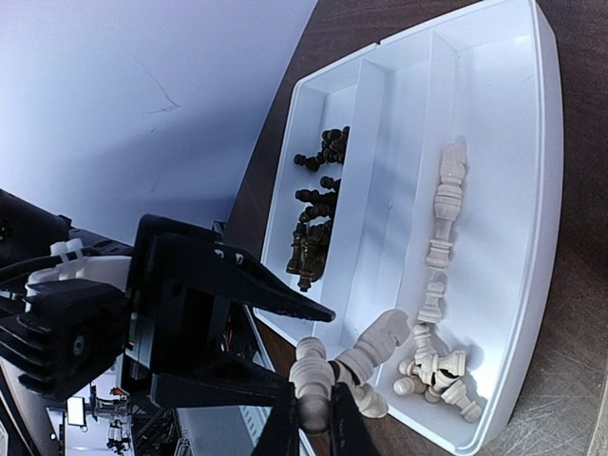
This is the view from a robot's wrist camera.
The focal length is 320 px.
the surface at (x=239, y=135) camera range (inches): 21.8
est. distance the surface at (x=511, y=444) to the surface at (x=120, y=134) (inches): 24.9
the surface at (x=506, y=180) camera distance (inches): 6.8
